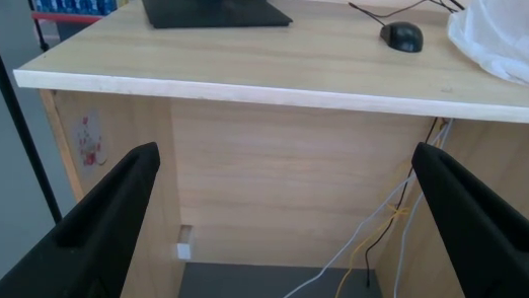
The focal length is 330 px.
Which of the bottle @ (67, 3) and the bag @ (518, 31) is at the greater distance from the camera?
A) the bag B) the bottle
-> B) the bottle
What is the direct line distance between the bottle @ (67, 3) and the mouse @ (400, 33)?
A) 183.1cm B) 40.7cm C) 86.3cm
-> A) 183.1cm
